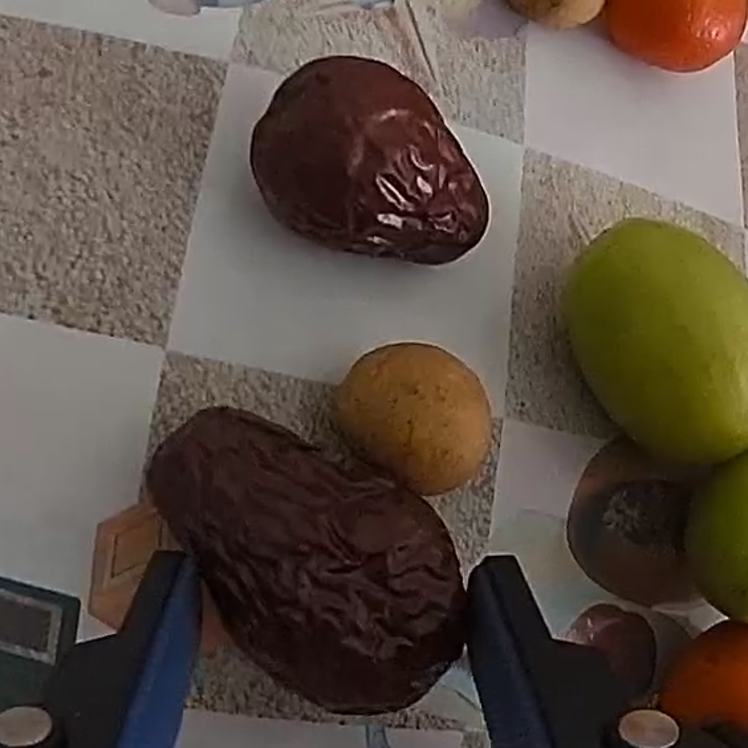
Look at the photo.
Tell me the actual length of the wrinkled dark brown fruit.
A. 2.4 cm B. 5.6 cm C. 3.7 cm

B

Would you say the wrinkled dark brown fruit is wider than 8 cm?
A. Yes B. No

B

